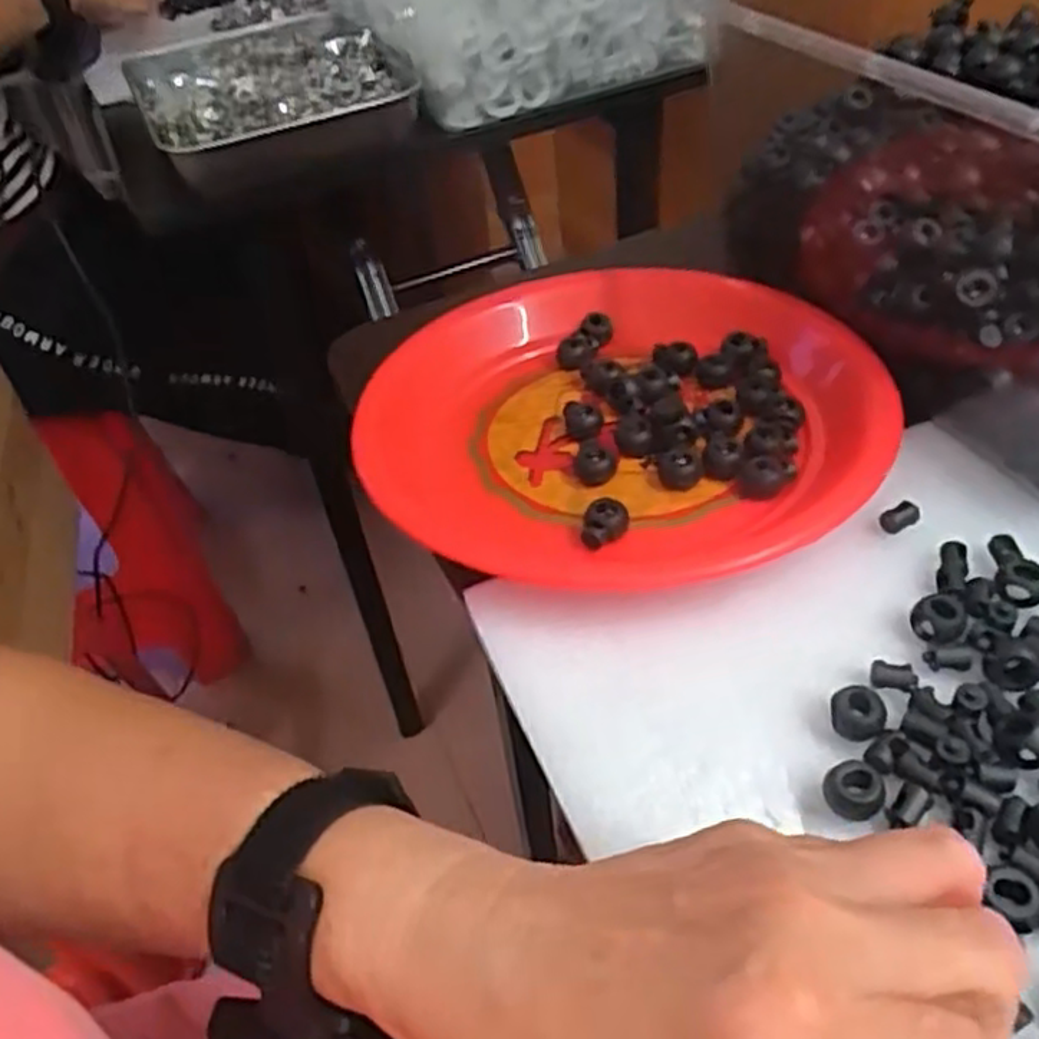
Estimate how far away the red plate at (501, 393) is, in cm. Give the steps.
Endpoints: (352, 431), (902, 431)
Physical span: about 24.9 cm
Span in the image = 902 - 352 = 550 px
Focal length: about 910 px
Distance from the camera = focal length * physical span / span in the image = 910 * 24.9 / 550 = 41.2 cm
